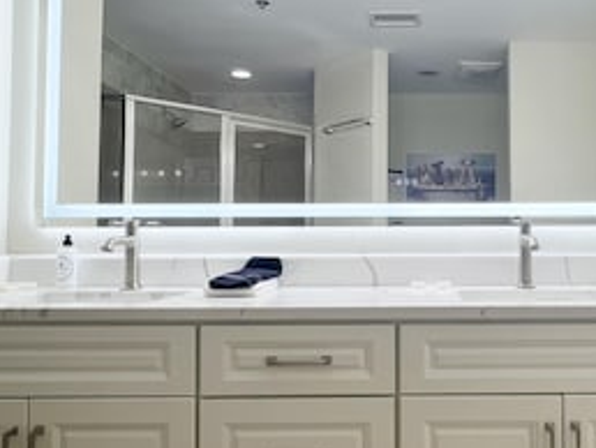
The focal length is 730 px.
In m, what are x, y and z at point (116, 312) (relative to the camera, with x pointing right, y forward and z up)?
(-0.37, 1.66, -0.19)

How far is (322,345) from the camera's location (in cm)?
160

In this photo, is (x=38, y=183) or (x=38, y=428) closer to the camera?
(x=38, y=428)

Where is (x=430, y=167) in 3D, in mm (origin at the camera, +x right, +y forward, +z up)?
(408, 2174, 172)

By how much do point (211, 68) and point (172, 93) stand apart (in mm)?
145

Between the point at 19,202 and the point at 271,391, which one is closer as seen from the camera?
the point at 271,391

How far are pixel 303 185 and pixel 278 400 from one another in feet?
2.67

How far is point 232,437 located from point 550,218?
44.6 inches

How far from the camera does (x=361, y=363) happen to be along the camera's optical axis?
159 cm

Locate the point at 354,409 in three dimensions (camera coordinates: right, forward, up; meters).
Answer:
(0.13, 1.58, -0.40)

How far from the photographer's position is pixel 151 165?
2338mm

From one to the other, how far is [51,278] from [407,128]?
44.6 inches

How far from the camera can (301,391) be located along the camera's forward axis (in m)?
1.60

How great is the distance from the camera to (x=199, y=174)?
2.32 meters

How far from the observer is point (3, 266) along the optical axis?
228 centimetres

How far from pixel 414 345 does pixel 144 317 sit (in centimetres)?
59

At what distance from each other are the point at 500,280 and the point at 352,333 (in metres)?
0.69

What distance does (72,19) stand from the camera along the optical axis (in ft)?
7.82

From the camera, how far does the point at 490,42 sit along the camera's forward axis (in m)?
2.15

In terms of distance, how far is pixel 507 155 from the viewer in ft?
7.02

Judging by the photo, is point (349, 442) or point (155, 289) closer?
point (349, 442)
